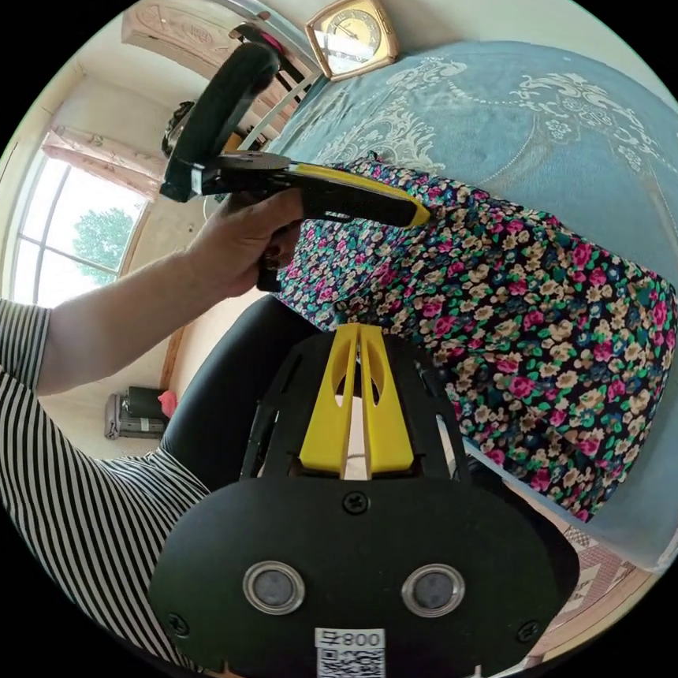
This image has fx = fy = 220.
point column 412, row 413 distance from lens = 7.3 centimeters
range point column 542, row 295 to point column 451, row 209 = 13.7 centimeters
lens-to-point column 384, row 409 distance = 7.5 centimeters
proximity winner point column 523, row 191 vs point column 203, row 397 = point column 523, row 191
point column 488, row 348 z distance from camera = 16.2 centimeters
